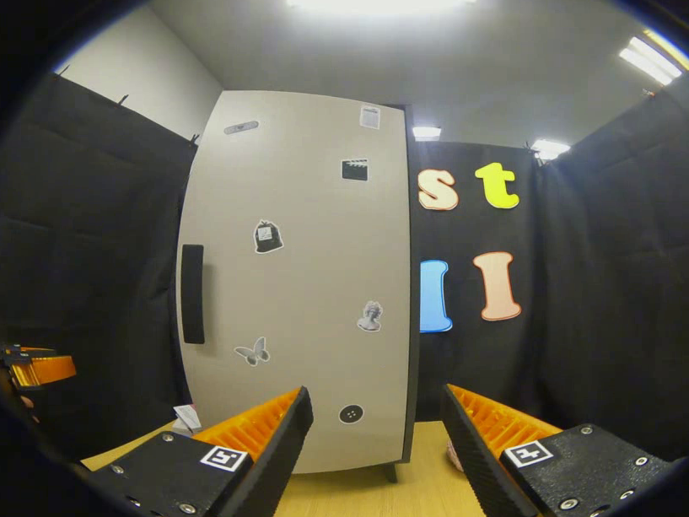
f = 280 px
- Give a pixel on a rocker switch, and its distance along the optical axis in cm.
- not visible
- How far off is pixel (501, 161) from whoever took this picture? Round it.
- about 109 cm
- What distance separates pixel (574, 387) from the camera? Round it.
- about 57 cm
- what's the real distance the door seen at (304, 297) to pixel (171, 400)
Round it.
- about 110 cm
